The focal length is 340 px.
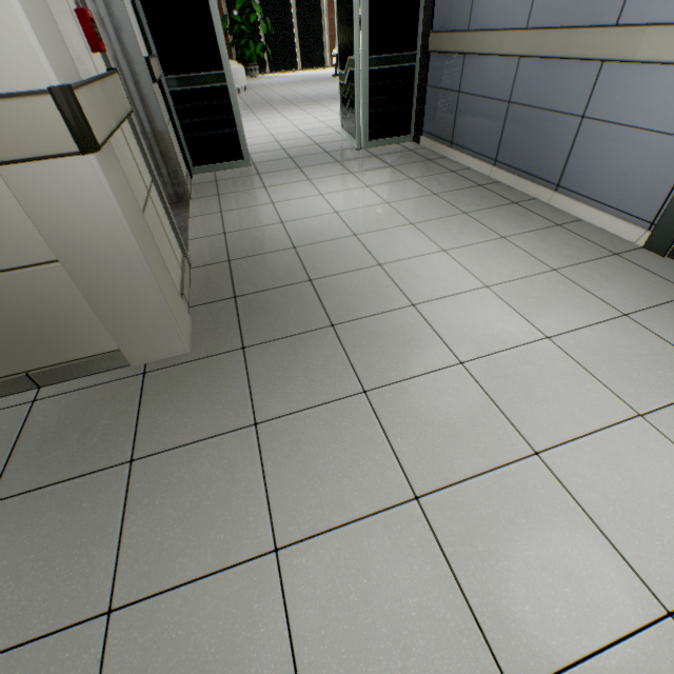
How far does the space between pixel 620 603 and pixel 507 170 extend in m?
3.46

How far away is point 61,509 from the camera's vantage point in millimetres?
1229

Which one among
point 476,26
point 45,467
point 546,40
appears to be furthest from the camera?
point 476,26

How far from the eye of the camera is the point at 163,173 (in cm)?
329

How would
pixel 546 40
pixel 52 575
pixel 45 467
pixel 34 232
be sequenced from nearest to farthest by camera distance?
pixel 52 575
pixel 34 232
pixel 45 467
pixel 546 40

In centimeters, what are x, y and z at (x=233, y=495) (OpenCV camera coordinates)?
(-38, 58, 123)

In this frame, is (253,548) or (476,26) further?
(476,26)

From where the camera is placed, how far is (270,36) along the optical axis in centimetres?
1353

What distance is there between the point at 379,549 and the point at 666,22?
10.4 ft

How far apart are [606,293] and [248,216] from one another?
110 inches

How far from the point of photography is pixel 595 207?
257 centimetres

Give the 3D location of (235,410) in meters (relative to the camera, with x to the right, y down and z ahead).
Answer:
(-0.45, 0.33, 1.51)

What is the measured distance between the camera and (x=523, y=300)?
1.96 metres

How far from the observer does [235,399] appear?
1553 millimetres

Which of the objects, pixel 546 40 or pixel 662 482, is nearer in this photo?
pixel 662 482

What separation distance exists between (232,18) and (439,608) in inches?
713

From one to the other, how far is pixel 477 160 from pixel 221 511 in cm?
399

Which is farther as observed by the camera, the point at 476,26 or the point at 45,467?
the point at 476,26

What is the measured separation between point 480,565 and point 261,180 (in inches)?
157

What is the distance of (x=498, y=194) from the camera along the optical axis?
10.3 feet

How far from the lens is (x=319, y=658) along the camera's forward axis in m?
0.90

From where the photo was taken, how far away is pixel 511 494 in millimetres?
1174

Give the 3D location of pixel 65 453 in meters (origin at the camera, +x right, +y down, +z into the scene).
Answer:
(-1.13, 0.48, 1.40)
